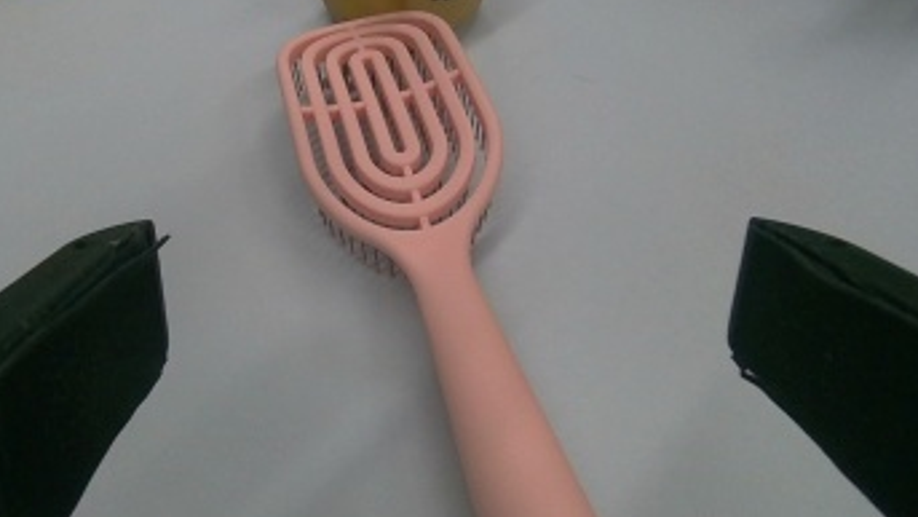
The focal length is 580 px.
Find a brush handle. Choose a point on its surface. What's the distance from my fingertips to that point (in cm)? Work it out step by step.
Where the fingertips would meet: at (438, 236), depth ≈ 11.2 cm
Brush handle: at (525, 488), depth ≈ 14.0 cm
Ahead = object depth − fingertip depth = 14.0 − 11.2 = 2.8 cm
Right of the fingertips ≈ 2.4 cm
Down from the fingertips ≈ 6.3 cm
Distance = √(ahead² + right² + down²) = √(2.8² + 2.4² + 6.3²) = 7.3 cm
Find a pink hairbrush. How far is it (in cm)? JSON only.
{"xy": [392, 116], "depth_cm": 21.5}
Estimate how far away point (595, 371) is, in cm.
19.2
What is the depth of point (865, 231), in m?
0.23
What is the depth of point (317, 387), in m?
0.19
